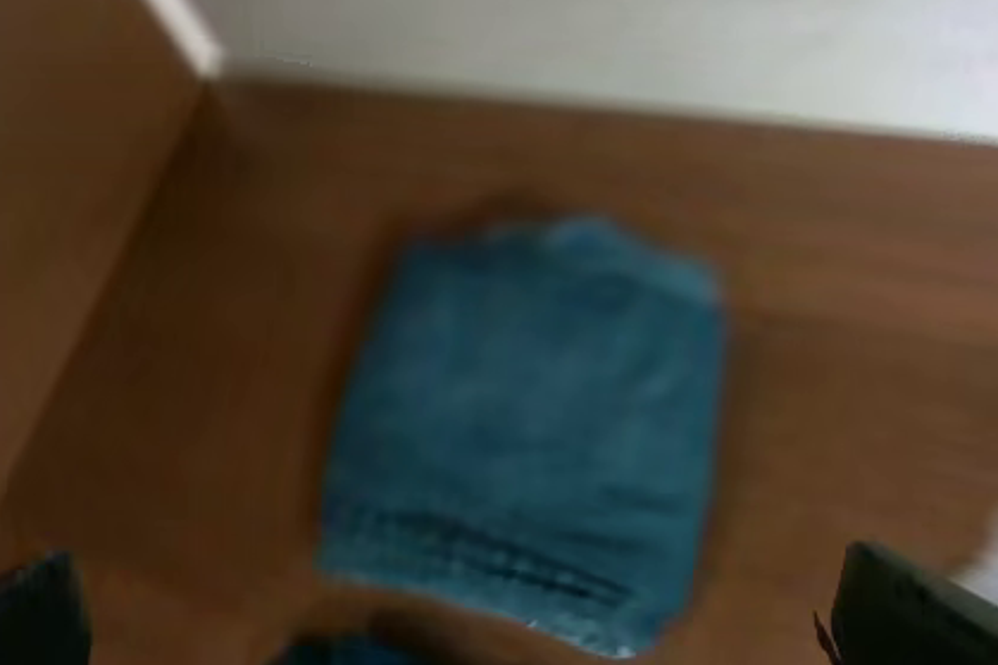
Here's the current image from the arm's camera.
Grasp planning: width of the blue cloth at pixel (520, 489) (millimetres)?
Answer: Something like 222 mm.
